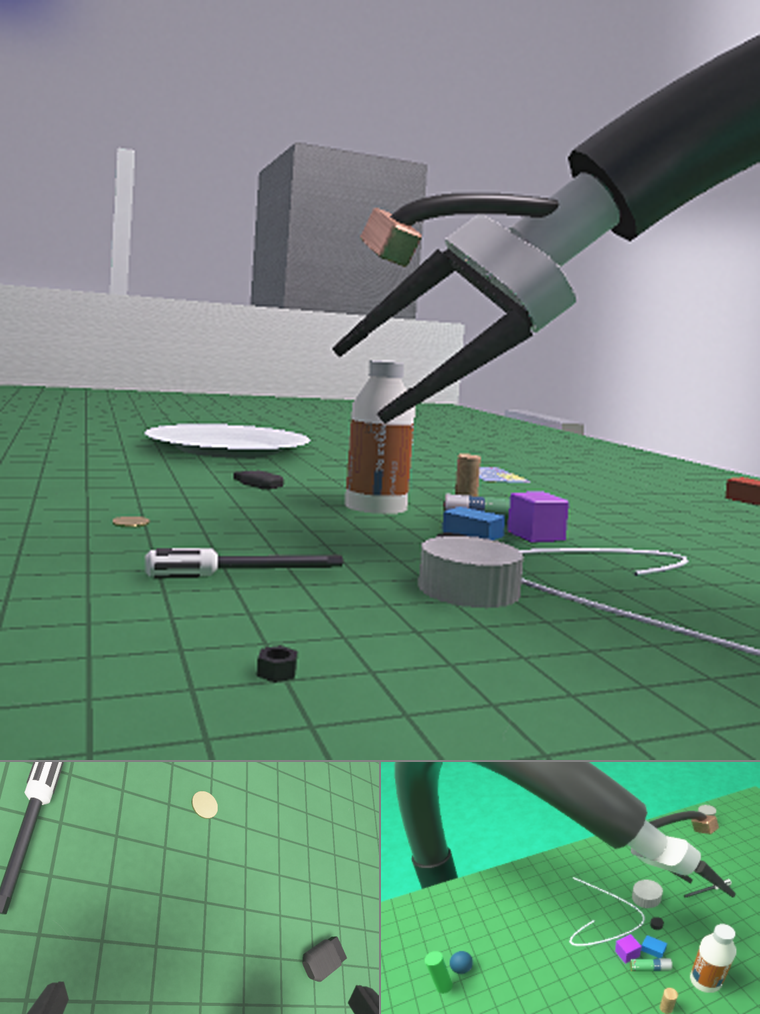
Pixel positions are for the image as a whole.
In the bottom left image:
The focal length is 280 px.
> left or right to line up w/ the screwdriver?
left
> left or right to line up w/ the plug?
right
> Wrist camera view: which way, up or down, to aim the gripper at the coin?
up
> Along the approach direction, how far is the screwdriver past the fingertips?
roughly 12.2 cm
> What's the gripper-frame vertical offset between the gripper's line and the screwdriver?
3.7 cm up
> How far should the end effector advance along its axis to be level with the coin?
roughly 18.8 cm
